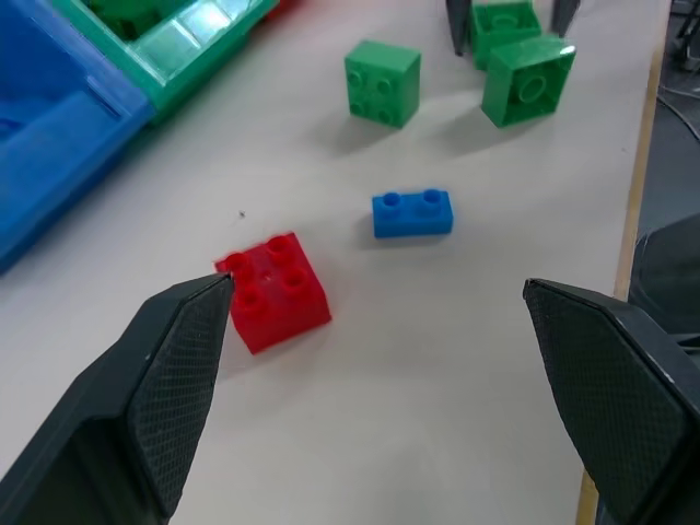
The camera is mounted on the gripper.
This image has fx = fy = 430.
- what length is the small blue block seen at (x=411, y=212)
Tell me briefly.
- around 31 mm
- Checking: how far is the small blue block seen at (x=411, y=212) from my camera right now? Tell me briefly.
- About 170 mm from the camera.
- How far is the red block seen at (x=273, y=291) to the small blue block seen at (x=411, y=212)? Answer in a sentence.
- That's roughly 63 mm.
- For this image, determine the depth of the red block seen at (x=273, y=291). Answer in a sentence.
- Its depth is about 147 mm.
